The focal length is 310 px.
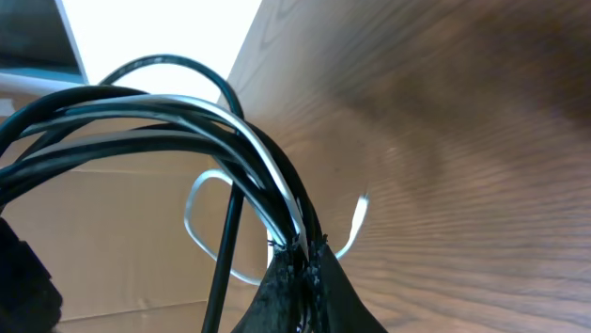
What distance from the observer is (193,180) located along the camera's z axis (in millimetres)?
944

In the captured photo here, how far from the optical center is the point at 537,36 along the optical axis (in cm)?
15.4

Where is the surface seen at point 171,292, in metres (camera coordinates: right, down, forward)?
(-0.343, 0.347, 0.839)

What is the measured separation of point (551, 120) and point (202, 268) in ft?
2.944

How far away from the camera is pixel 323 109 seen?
34.7 centimetres

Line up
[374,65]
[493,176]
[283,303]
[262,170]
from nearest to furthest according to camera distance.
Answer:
1. [283,303]
2. [262,170]
3. [493,176]
4. [374,65]

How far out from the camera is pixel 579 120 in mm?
138

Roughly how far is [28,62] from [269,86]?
30.70 inches

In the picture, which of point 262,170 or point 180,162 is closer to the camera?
point 262,170

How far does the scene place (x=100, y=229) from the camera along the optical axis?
801mm

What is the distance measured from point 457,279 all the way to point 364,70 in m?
0.189

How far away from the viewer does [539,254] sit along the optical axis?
14.9cm

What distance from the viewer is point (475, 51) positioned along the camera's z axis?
0.183 metres

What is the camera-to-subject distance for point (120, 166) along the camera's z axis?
0.861 metres

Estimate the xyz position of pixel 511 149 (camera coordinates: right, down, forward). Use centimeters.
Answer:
(11.6, -0.9, 16.3)

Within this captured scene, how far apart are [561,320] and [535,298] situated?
0.012m

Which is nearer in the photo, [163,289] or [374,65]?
[374,65]

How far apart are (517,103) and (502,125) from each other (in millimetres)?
13

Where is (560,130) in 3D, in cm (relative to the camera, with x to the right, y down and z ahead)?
(12.6, -1.7, 14.4)

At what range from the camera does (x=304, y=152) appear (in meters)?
0.387

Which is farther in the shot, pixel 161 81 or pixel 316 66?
pixel 161 81

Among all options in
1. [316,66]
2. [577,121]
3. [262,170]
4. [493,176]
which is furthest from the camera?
[316,66]

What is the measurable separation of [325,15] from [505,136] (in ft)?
0.856
